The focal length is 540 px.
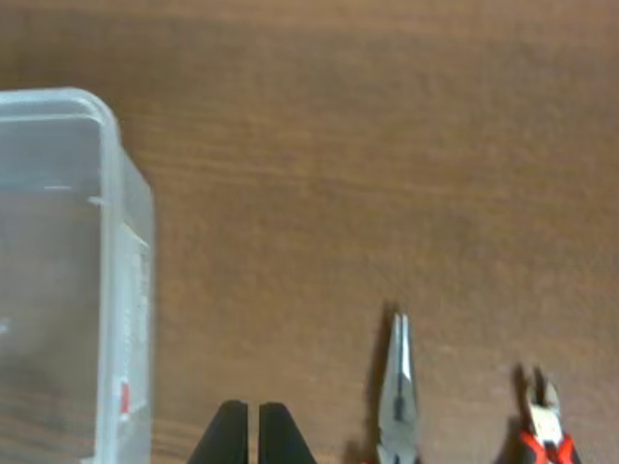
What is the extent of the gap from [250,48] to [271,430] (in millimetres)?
280

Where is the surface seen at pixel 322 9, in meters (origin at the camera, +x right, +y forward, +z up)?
(0.007, 0.325, 0.135)

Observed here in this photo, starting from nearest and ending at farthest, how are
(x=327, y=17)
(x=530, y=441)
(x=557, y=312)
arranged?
(x=530, y=441)
(x=557, y=312)
(x=327, y=17)

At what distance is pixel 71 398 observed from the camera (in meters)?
0.279

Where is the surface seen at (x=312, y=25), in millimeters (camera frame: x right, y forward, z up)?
(1, 323, 124)

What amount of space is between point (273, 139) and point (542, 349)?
0.596ft

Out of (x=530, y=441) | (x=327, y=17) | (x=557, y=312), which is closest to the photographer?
(x=530, y=441)

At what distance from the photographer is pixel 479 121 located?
313mm

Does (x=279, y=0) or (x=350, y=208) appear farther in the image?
(x=279, y=0)

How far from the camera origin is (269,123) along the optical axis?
0.311m

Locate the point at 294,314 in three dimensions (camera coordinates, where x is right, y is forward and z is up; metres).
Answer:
(-0.009, 0.290, -0.044)

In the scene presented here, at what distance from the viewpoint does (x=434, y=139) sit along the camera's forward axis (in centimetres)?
31.1

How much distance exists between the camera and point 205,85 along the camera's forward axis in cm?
31.5

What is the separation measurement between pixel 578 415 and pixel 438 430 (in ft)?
0.230

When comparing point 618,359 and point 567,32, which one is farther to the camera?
point 567,32

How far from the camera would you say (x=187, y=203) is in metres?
0.300

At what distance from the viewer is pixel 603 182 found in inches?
12.12

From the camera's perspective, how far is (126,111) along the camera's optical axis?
311 mm

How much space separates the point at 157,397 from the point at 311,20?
23.5 cm

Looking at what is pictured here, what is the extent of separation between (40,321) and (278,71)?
198 mm

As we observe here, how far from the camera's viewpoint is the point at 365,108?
0.314 m

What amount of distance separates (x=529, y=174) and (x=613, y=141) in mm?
50
